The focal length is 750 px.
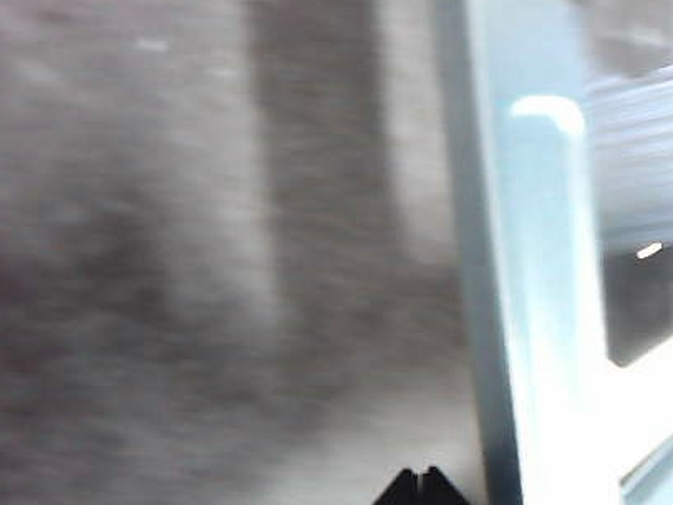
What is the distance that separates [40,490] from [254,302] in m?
0.04

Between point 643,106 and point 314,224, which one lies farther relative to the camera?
point 643,106

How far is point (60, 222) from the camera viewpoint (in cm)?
10.7

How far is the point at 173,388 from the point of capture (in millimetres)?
119

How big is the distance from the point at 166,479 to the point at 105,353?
0.075ft

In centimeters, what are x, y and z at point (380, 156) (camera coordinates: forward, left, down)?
(15.6, -0.9, -2.0)

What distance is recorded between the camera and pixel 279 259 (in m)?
0.14

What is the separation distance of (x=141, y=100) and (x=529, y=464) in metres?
0.08

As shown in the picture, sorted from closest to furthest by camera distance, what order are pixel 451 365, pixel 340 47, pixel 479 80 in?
pixel 479 80
pixel 340 47
pixel 451 365

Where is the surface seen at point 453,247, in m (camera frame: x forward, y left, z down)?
(0.176, -0.027, -0.001)

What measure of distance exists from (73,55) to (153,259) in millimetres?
30

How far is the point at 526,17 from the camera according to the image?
11.3 cm

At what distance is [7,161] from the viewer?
0.336 ft

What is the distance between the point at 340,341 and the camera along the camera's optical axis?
0.15 meters

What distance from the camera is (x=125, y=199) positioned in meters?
0.11

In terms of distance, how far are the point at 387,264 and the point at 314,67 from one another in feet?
0.14

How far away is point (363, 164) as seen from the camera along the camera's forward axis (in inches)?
6.00

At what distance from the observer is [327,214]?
145 millimetres

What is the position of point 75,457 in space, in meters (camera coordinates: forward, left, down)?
(0.108, 0.036, 0.029)

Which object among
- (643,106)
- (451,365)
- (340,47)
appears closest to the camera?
(340,47)

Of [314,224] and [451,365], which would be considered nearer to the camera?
[314,224]

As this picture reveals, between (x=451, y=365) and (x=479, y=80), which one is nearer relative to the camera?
(x=479, y=80)
